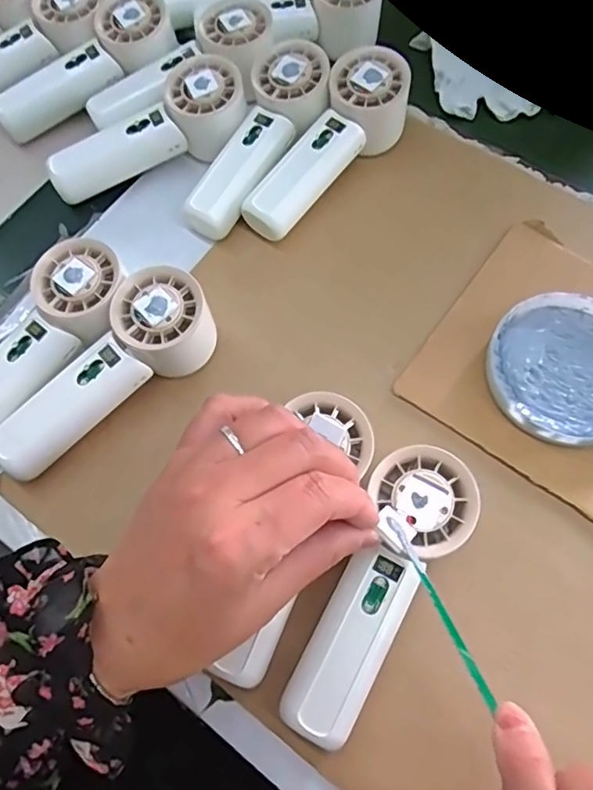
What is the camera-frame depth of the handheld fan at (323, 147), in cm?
42.0
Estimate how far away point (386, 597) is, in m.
0.279
